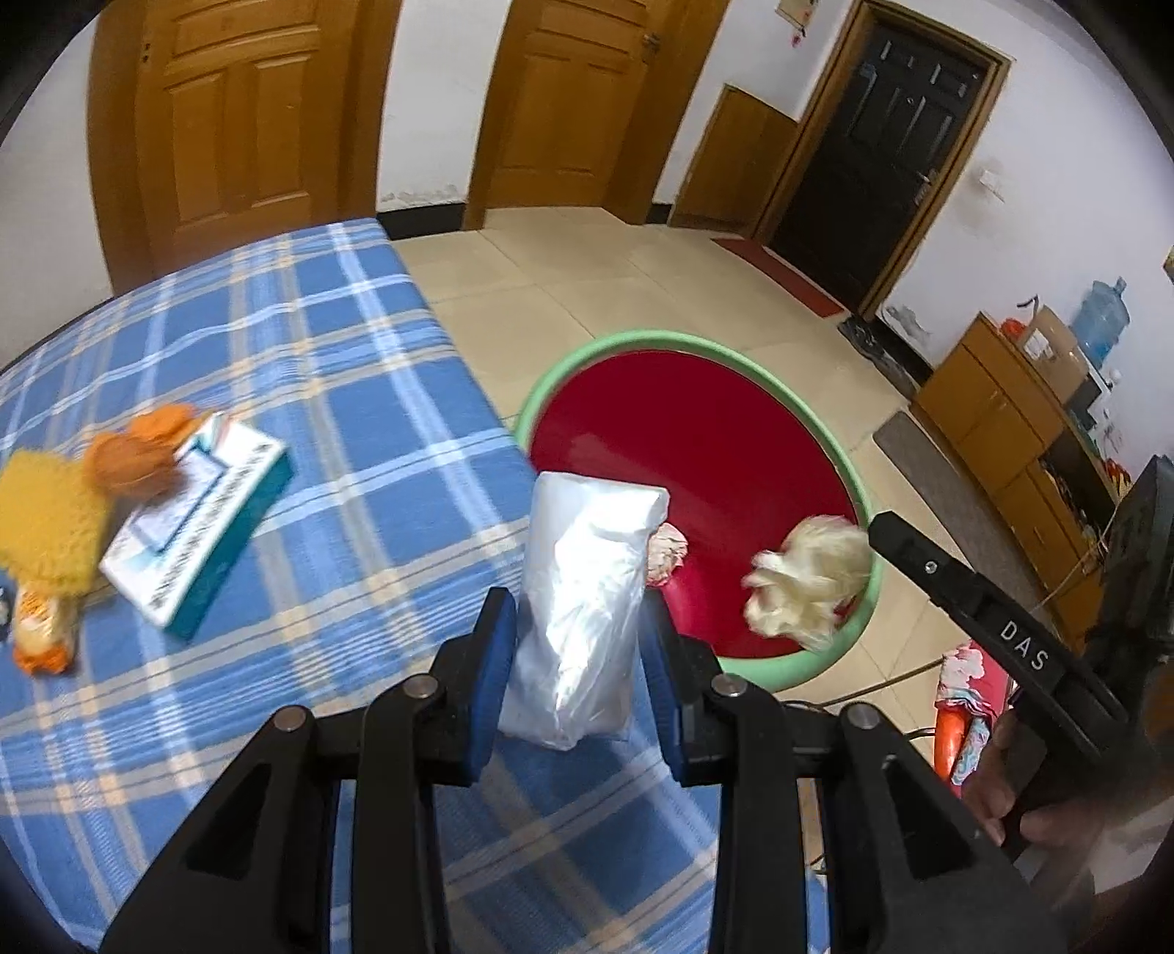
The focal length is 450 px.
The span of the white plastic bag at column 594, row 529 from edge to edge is twenty-seven millimetres.
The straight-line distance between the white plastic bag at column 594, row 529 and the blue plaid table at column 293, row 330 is two hundred twenty-three millimetres.
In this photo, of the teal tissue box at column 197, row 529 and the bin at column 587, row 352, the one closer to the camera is the teal tissue box.
